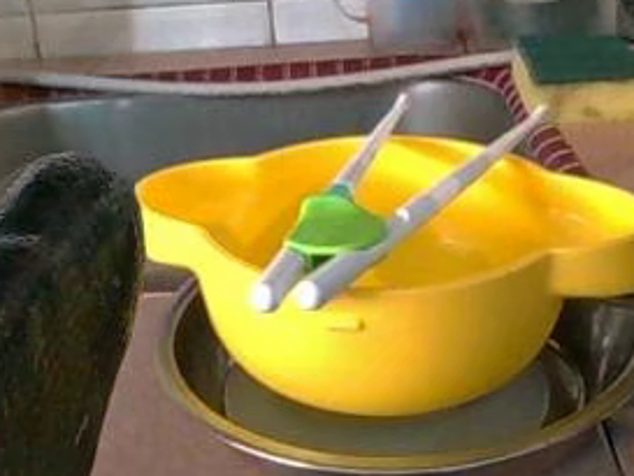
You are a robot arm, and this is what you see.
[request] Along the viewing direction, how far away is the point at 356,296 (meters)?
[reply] 0.225
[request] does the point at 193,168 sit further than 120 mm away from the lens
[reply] yes
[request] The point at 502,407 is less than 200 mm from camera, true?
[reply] no
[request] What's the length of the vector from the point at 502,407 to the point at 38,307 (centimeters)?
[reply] 20.7
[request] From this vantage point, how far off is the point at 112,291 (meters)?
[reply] 0.094
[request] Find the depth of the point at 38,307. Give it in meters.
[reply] 0.075
